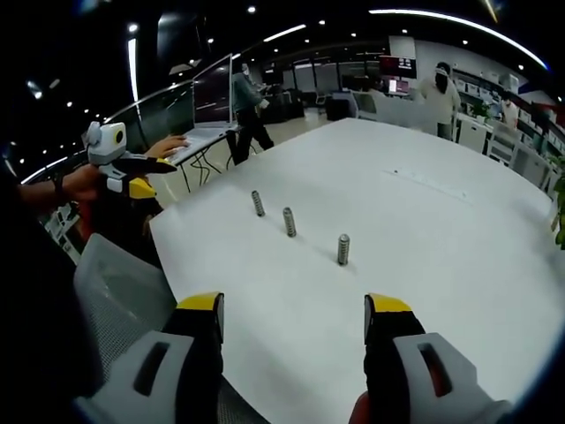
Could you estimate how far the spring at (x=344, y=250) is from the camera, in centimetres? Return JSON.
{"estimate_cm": 25.3}
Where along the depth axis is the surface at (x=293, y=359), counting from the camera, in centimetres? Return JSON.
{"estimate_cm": 17.4}
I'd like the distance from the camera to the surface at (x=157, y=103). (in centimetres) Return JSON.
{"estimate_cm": 368.0}
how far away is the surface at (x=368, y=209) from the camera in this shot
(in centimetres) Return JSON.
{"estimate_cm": 35.8}
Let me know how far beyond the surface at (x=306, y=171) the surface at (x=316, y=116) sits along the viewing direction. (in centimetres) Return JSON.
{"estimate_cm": 419.1}
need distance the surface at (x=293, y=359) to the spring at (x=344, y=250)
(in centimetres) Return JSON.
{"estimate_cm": 16.3}
